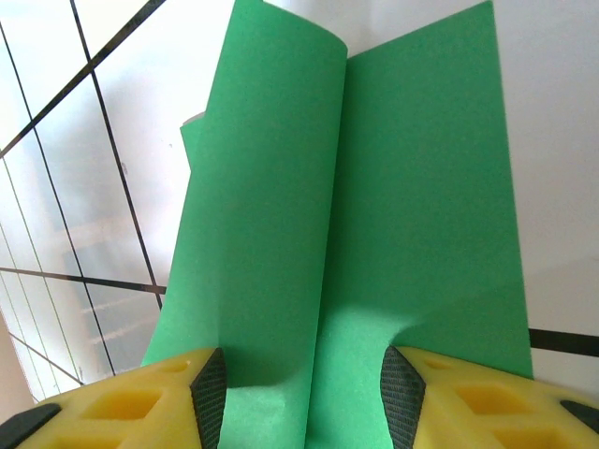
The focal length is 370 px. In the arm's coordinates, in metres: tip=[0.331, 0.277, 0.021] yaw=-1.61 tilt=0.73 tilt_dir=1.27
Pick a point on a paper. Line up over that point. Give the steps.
Paper: at (420, 187)
Where the gripper would land: (314, 359)
Error right in the image ≈ 0.020 m
Error up in the image ≈ 0.045 m
Image right, in the arm's axes = (cos(yaw), sin(yaw)) = (cos(-1.61), sin(-1.61)) = (-0.039, -0.999)
Image up, in the arm's axes = (-sin(yaw), cos(yaw)) = (0.999, -0.039)
Move = error right × image right + error up × image up = 0.020 × (-0.039, -0.999) + 0.045 × (0.999, -0.039) = (0.044, -0.022) m
Target = tip + move = (0.331, 0.277) + (0.044, -0.022) = (0.375, 0.255) m
Distance to move = √(0.044² + (-0.022)²) = 0.049 m
Lined up to begin with (within 0.02 m)? 0.049 ≥ 0.02, so no
